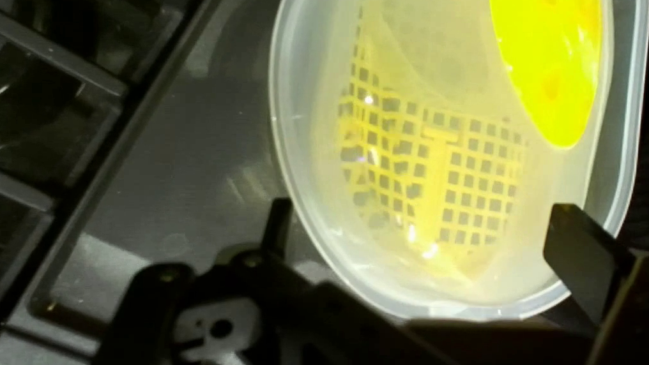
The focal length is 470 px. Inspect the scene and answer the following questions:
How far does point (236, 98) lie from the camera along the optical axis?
0.798 ft

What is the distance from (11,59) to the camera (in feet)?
0.75

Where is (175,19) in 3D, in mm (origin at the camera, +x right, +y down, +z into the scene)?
(-77, -84, 242)

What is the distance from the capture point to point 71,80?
24.8cm

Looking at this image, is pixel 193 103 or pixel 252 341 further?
pixel 193 103

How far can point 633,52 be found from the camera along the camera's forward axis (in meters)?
0.24

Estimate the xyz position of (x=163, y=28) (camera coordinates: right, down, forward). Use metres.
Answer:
(-0.082, -0.079, 0.241)

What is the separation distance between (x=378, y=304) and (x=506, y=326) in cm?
10.2

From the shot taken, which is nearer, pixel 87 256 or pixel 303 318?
pixel 303 318

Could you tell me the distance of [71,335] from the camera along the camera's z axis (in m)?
0.21

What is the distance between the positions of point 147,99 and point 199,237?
0.234 feet

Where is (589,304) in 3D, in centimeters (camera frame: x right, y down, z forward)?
(7.6, 3.5, 13.4)

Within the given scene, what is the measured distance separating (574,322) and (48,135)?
0.35m

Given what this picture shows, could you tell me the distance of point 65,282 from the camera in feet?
0.71

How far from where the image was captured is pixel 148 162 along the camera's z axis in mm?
228

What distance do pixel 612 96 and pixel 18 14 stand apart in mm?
303

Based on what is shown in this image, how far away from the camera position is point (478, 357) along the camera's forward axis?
87 millimetres

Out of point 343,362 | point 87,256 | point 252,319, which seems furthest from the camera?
point 87,256

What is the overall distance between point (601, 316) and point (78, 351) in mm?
209

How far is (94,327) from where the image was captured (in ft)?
0.72

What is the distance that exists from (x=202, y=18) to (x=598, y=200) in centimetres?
22.4

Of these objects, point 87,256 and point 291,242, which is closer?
point 87,256

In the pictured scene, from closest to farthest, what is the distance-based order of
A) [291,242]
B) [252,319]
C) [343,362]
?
[343,362]
[252,319]
[291,242]
